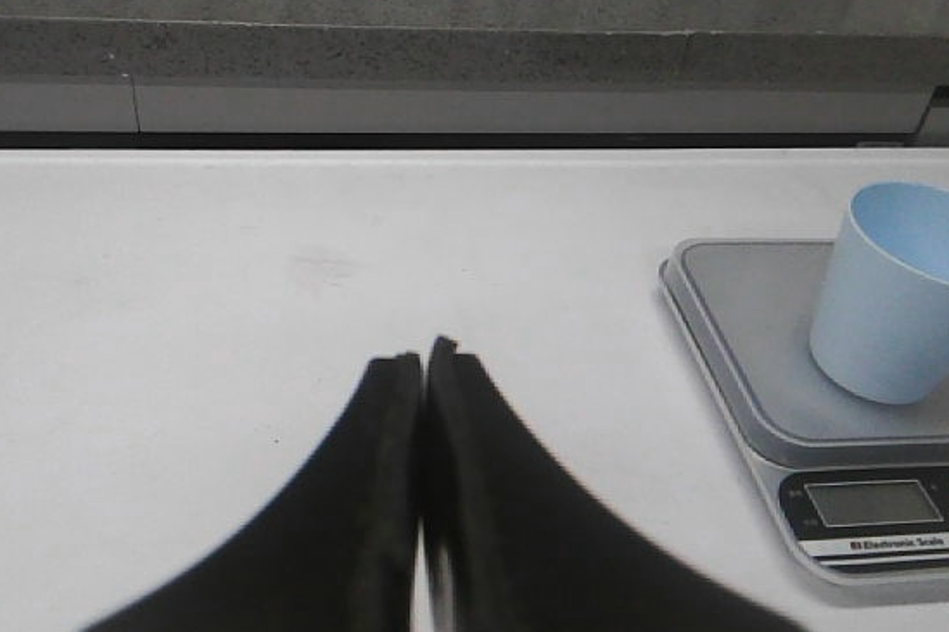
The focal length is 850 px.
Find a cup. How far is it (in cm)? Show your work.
Location: (891, 332)
Edge pixels: (874, 399), (932, 187)
Apparent size = sqrt((932 - 874)**2 + (399 - 187)**2) = 220 px
True size ~ 9.9 cm
Depth = focal length * true size / apparent size = 850 * 9.9 / 220 = 38.2 cm
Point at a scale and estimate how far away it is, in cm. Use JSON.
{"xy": [863, 479], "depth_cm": 37.9}
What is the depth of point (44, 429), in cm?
37.9
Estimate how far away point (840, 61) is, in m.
0.579
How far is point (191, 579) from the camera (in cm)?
6.4
